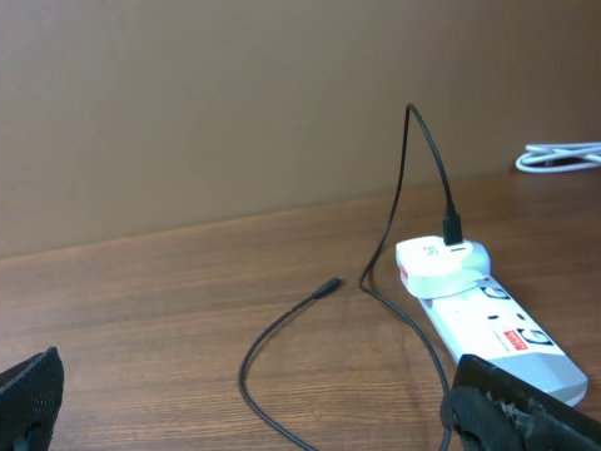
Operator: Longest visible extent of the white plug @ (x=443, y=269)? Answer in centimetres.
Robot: 7.1
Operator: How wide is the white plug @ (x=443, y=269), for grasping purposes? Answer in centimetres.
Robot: 5.1
